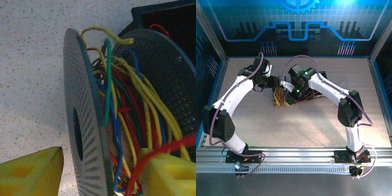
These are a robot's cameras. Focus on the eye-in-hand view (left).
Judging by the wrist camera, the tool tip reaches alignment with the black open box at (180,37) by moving up.
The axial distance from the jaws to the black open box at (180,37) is 228 mm.
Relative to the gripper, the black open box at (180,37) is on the right.
